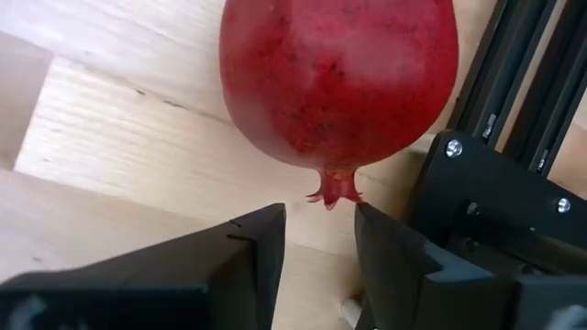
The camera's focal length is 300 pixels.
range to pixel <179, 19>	12 centimetres
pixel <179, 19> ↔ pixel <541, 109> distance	22 centimetres
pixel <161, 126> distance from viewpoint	13 centimetres
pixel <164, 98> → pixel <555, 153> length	24 centimetres
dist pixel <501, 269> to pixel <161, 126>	16 centimetres
